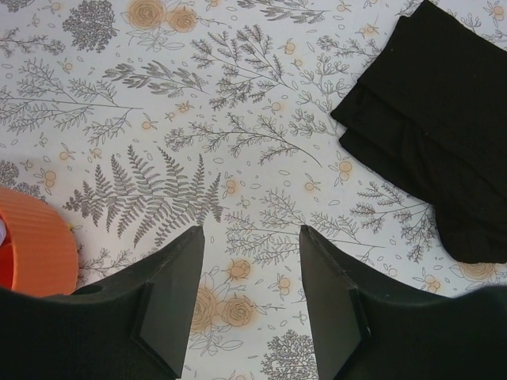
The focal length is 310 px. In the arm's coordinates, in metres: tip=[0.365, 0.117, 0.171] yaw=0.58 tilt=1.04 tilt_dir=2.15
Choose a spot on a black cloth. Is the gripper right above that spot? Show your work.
Black cloth: pixel (423, 115)
Going straight down, the gripper lands at: (251, 240)
Error right in the picture ≈ 0.168 m
Error up in the picture ≈ 0.121 m
Picture right, in the arm's axes = (cos(yaw), sin(yaw)) = (cos(0.58), sin(0.58)) = (0.836, 0.548)
Picture up, in the arm's axes = (-sin(yaw), cos(yaw)) = (-0.548, 0.836)
Move = error right × picture right + error up × picture up = 0.168 × (0.836, 0.548) + 0.121 × (-0.548, 0.836) = (0.074, 0.193) m
Target = tip + move = (0.365, 0.117) + (0.074, 0.193) = (0.439, 0.310) m
Distance to move = √(0.074² + 0.193²) = 0.207 m
Lined up (within 0.02 m)? 0.207 ≥ 0.02, so no
